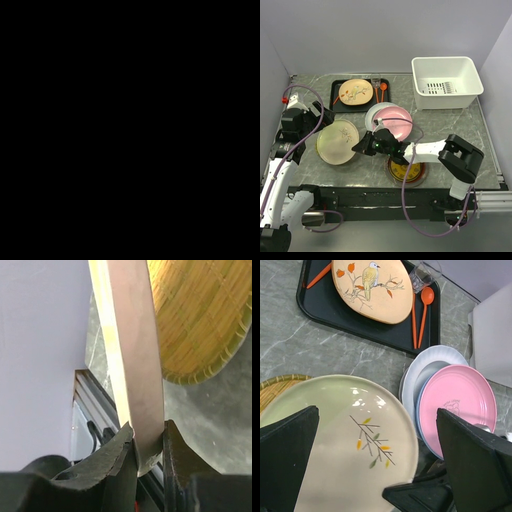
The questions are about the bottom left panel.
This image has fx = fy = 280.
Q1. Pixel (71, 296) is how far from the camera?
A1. 0.537 m

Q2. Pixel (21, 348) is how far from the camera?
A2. 0.546 m

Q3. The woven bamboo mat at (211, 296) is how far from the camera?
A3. 0.223 m

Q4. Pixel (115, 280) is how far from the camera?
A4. 0.094 m

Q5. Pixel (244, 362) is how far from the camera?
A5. 0.207 m

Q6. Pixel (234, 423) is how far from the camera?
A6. 0.220 m

